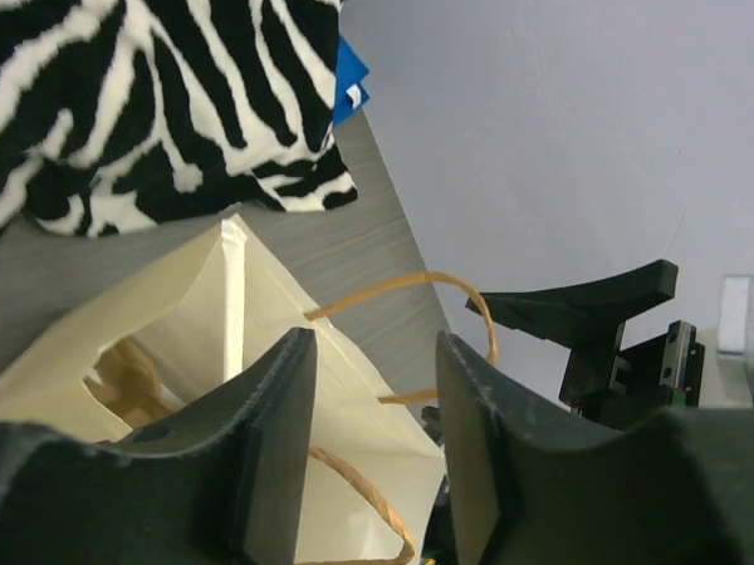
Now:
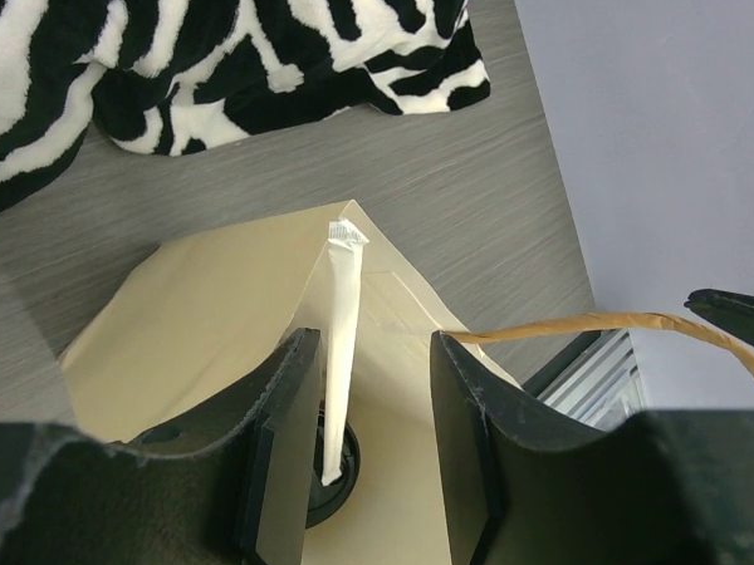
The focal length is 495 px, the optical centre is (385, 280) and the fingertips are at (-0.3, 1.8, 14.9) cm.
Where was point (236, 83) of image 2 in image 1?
[148, 178]
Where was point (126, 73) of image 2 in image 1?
[58, 166]
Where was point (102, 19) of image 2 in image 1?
[52, 121]
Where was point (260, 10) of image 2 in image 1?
[170, 124]
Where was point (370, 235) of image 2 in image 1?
[252, 240]
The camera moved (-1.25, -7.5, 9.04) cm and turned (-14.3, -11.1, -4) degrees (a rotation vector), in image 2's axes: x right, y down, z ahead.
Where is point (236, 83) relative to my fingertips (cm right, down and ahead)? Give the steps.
Same point in image 1: (148, 178)
Lens distortion: small
With the camera's turn undone = (148, 178) rotated by (14.3, 11.1, 4) degrees = (254, 38)
Disparity in y = 38 - 83 = -45 px
Pixels from centre = 38 - 280 = -242 px
Depth = (focal length * move down - pixels from centre * move ahead) / disparity = (495 * (-7.5) - (-242) * 9.04) / (-45) = (-3712.5 - (-2187.68)) / (-45) = -1524.82 / (-45) = 33.9 cm
Right of the camera ≈ -10.3 cm
Down from the camera ≈ -13.6 cm
Offset = (right, down, depth) - fingertips = (-10.3, -13.6, 33.9) - (-0.3, 1.8, 14.9) = (-10.0, -15.4, 19.0) cm
Is that point where the fingertips would close? no
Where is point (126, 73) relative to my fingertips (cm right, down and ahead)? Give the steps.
Same point in image 1: (58, 166)
Lens distortion: small
With the camera's turn undone = (58, 166) rotated by (14.3, 11.1, 4) degrees = (171, 25)
Disparity in y = 25 - 73 = -48 px
Pixels from centre = 25 - 280 = -255 px
Depth = (focal length * move down - pixels from centre * move ahead) / disparity = (495 * (-7.5) - (-255) * 9.04) / (-48) = (-3712.5 - (-2305.2)) / (-48) = -1407.3 / (-48) = 29.3 cm
Right of the camera ≈ -15.6 cm
Down from the camera ≈ -12.4 cm
Offset = (right, down, depth) - fingertips = (-15.6, -12.4, 29.3) - (-0.3, 1.8, 14.9) = (-15.3, -14.2, 14.4) cm
Is that point where the fingertips would close? no
